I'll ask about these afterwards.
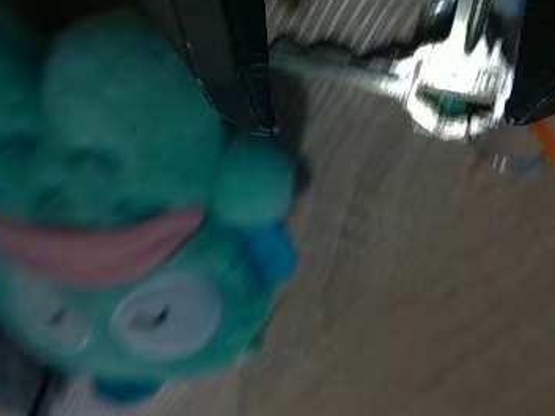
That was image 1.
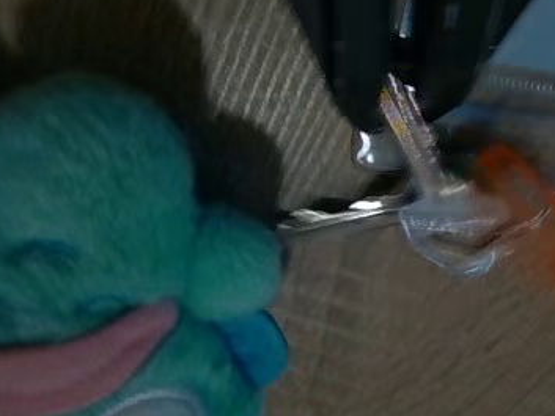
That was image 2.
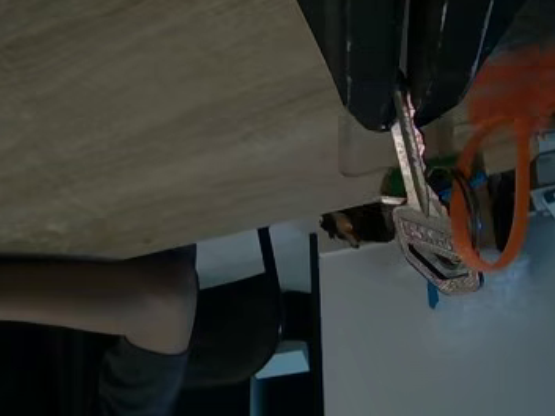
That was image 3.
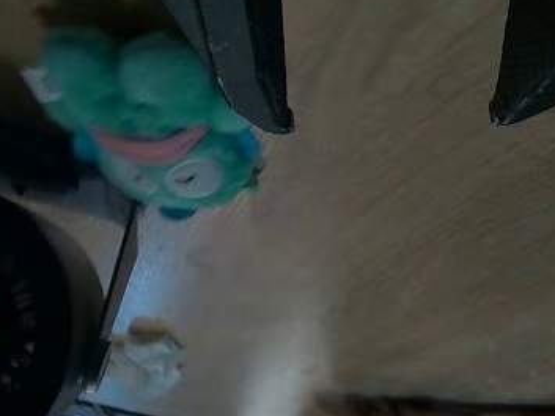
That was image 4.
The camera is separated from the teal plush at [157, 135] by 244 mm.
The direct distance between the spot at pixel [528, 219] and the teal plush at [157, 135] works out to 191 mm.
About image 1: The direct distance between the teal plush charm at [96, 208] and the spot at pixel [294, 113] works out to 48 mm.
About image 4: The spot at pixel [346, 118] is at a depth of 266 mm.
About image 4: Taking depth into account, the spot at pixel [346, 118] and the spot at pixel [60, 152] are 146 mm apart.
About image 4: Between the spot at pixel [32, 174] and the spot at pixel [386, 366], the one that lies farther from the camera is the spot at pixel [386, 366].
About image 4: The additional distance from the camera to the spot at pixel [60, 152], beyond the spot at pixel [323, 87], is 72 mm.
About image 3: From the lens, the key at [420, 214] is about 110 mm away.
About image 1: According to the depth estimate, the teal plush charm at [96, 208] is 121 mm from the camera.
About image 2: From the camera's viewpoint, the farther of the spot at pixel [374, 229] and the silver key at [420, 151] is the spot at pixel [374, 229].
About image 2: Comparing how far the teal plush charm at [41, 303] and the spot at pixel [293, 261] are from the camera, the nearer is the teal plush charm at [41, 303].
